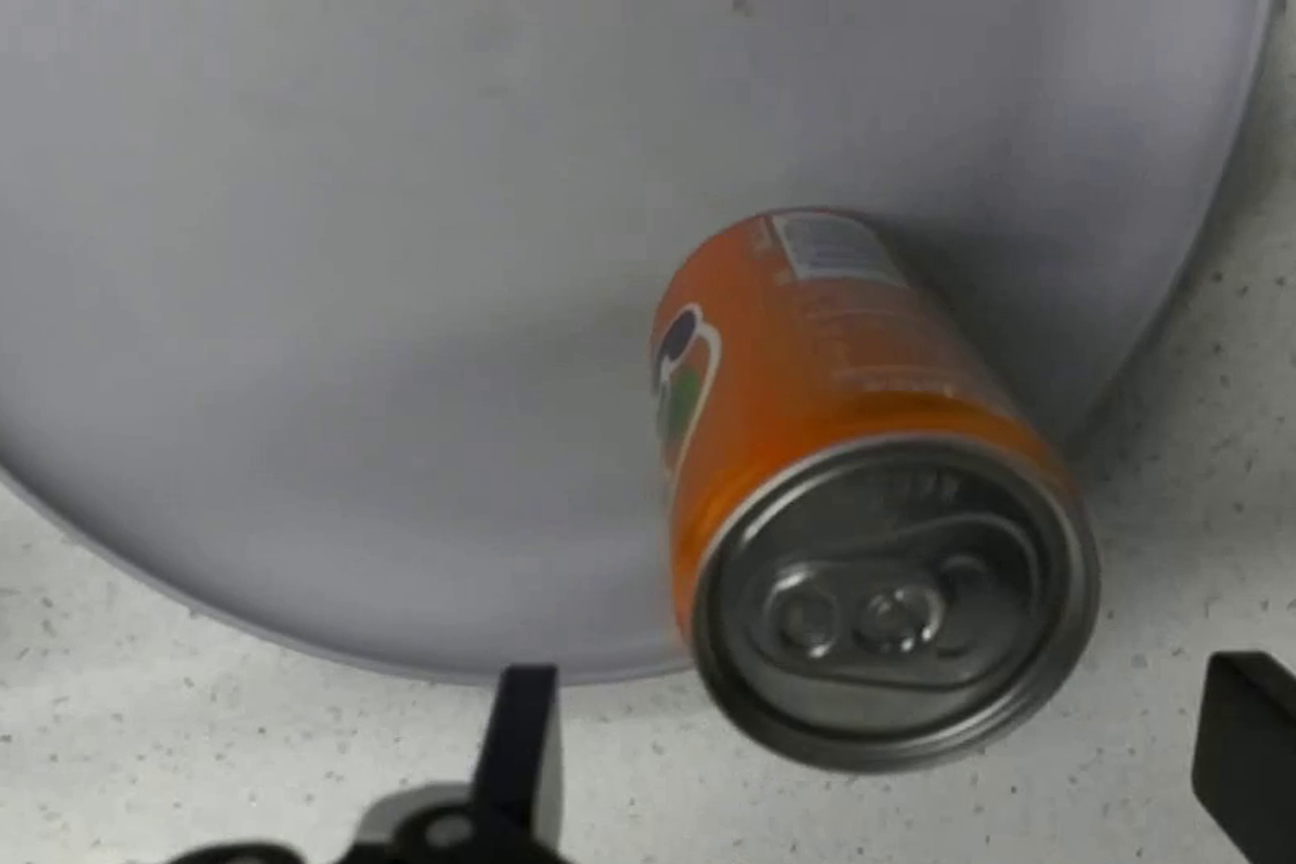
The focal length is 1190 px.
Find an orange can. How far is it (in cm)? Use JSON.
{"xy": [881, 547], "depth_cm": 15.4}
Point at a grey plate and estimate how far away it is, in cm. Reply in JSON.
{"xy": [251, 246], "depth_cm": 23.1}
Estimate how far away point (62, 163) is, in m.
0.223
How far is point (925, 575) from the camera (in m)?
0.156
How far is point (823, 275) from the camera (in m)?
0.189
